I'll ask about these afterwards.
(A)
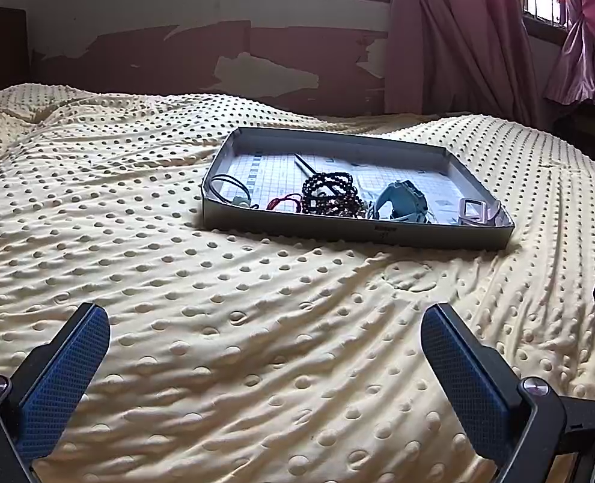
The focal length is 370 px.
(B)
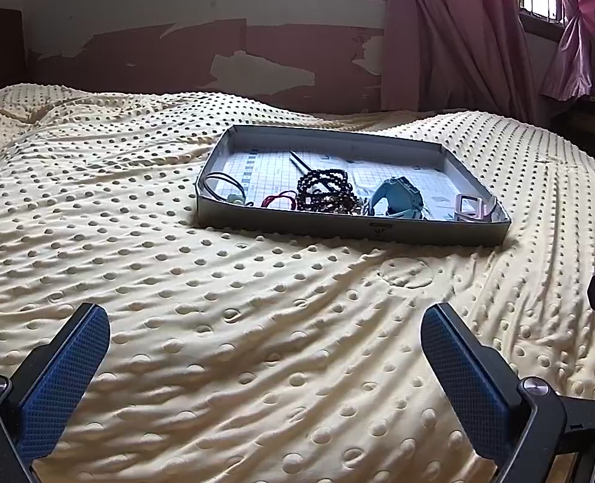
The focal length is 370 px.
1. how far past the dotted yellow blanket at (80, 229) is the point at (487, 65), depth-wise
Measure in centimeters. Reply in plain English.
Estimated 79.7 cm.
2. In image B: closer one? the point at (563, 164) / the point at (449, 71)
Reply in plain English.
It's the point at (563, 164).
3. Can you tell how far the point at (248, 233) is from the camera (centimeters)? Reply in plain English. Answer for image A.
Approximately 34.8 cm.
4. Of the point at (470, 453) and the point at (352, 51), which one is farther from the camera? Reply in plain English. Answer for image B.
The point at (352, 51) is farther.
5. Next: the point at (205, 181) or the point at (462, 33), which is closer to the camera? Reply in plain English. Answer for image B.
The closer one is the point at (205, 181).
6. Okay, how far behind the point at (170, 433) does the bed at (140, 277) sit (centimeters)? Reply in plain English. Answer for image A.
It's 8.1 cm farther away.
